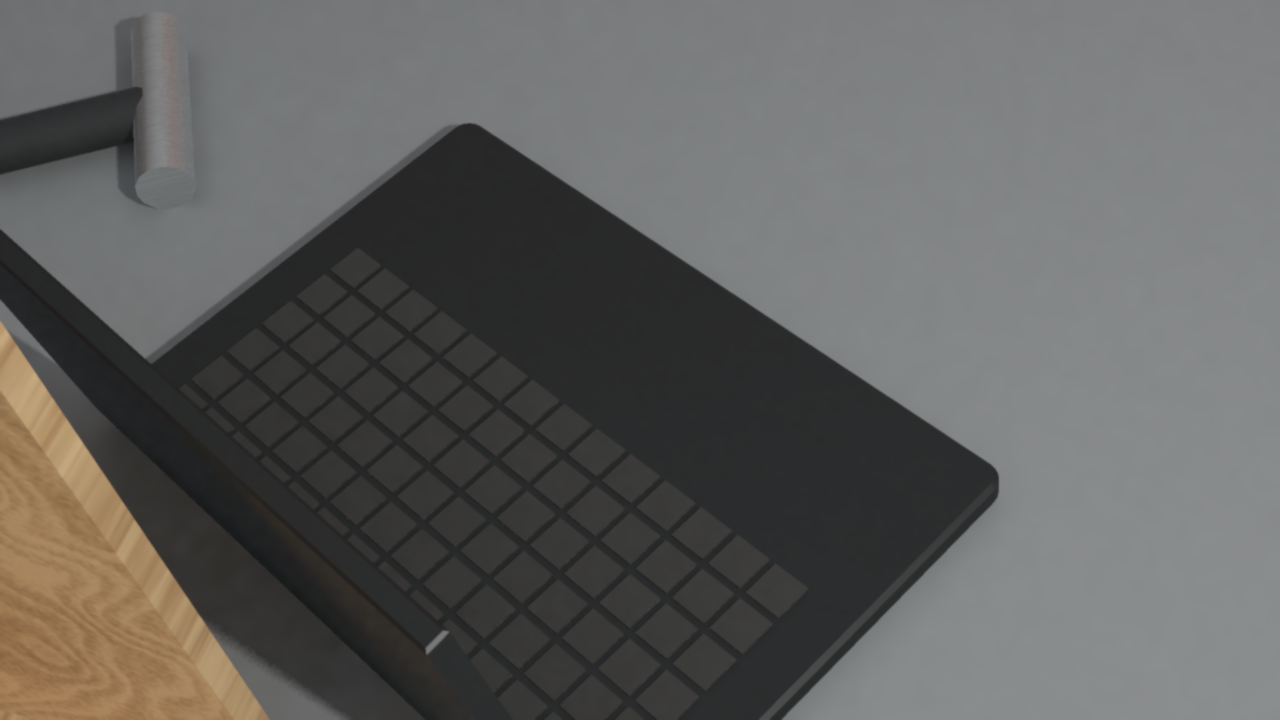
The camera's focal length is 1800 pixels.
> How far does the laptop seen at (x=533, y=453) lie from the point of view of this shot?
~704 millimetres
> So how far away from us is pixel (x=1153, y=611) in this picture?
~639 millimetres
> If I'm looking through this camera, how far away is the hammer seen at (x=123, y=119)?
~848 millimetres
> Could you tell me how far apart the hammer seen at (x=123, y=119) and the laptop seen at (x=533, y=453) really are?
~289 millimetres
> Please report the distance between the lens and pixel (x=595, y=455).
~699 millimetres
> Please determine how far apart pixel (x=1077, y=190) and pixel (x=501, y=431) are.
~265 millimetres
